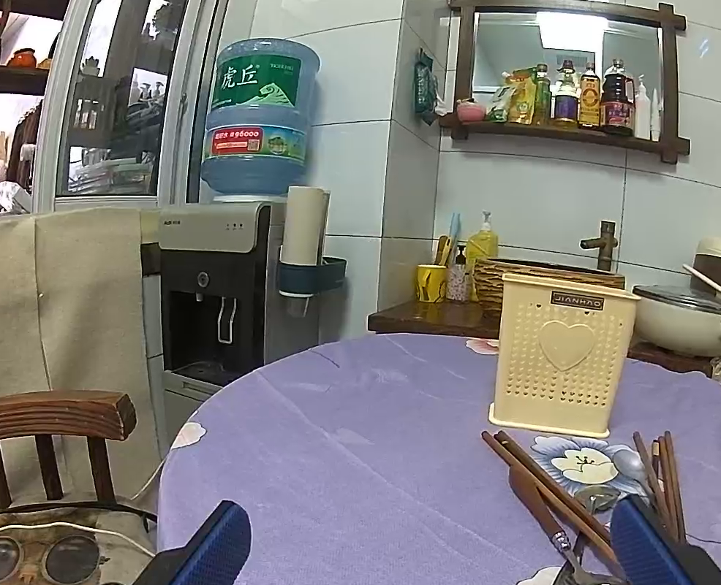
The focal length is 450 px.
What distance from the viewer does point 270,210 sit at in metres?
0.941

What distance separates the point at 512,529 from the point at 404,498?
8.4cm

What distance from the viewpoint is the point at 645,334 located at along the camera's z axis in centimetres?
84.5

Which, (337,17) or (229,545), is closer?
(229,545)

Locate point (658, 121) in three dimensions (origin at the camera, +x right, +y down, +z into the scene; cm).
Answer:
(85.4, -56.6, 106.7)

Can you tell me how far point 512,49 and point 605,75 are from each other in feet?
1.106

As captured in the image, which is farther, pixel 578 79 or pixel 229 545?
pixel 578 79

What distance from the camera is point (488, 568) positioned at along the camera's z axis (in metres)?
0.223

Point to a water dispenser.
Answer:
(225,297)

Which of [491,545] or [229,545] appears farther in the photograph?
[491,545]

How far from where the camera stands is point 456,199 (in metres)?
1.422

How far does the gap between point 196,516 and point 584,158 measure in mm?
1376

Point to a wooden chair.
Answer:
(39,421)

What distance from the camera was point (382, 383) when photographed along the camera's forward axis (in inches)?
21.76

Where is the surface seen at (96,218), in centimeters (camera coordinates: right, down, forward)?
(-61.2, -19.4, 90.0)

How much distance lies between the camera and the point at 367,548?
0.246m

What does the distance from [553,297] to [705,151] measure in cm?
117.1

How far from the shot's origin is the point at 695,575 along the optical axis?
0.053m

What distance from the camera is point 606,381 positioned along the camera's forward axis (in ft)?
1.311
